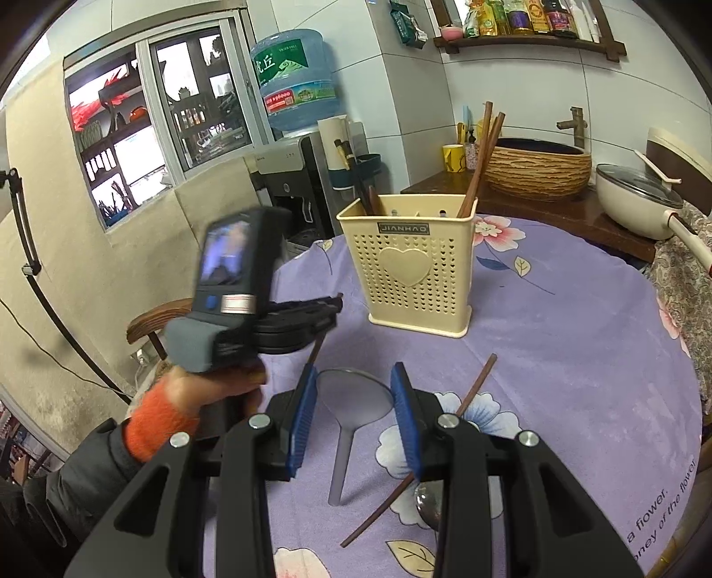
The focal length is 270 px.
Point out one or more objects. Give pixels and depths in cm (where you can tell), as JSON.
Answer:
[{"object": "purple flowered tablecloth", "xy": [556, 356], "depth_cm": 24.5}, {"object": "loose brown chopstick", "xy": [472, 396], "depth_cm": 24.5}, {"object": "metal spoon", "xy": [430, 505], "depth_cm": 17.3}, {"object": "wooden chair", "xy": [151, 320], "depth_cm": 52.0}, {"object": "translucent grey spoon", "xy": [356, 396], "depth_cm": 13.2}, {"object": "water dispenser", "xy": [289, 178]}]

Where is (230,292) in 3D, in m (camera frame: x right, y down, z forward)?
(-0.081, -0.006, 0.164)

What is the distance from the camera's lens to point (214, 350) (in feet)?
0.46

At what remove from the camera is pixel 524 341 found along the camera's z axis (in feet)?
0.91

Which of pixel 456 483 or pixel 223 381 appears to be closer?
pixel 456 483

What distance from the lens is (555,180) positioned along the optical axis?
50.1 centimetres

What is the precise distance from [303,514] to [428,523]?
0.11 meters

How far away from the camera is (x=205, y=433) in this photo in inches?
6.07

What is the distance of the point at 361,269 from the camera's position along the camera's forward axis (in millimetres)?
318

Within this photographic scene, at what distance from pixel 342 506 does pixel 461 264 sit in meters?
0.25

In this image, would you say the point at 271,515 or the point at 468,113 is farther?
the point at 468,113

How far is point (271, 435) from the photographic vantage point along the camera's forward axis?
0.07 meters

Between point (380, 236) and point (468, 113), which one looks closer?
point (380, 236)

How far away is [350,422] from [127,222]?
3.318 feet

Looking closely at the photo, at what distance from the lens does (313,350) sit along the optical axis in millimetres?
339

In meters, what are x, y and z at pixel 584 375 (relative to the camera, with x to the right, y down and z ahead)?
(0.249, 0.081, 0.210)

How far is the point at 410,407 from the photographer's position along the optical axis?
0.09 m

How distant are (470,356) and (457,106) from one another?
1.11m
